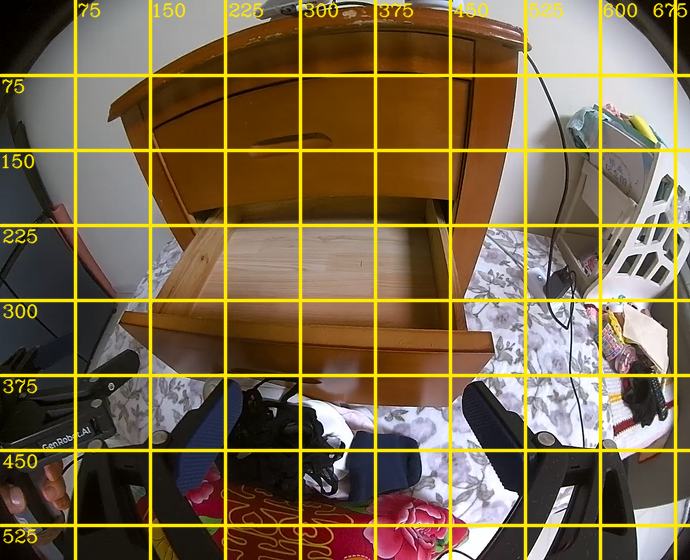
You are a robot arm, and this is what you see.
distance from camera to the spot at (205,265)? Roughly 0.370 m
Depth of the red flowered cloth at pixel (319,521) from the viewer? Roughly 0.195 m
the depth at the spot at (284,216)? Roughly 0.457 m
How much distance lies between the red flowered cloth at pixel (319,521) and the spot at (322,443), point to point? Roughly 0.087 m
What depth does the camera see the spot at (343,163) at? Roughly 0.265 m
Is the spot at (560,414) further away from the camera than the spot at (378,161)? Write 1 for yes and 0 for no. 1
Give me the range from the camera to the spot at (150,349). Roughly 0.262 m
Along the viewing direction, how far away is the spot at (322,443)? Roughly 0.243 m
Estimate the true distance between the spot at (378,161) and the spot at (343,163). Roughly 0.039 m
